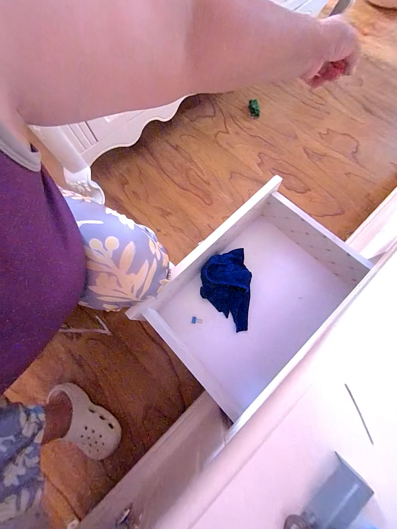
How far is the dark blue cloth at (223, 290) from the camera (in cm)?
49.8
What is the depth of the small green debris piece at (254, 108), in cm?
85.9
